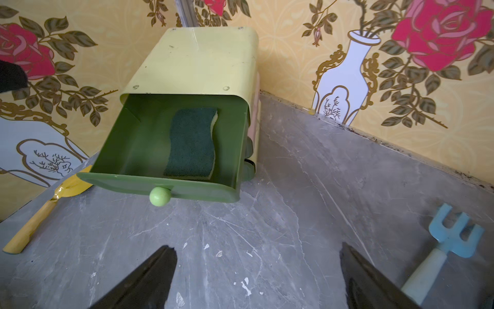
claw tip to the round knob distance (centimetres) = 15.9
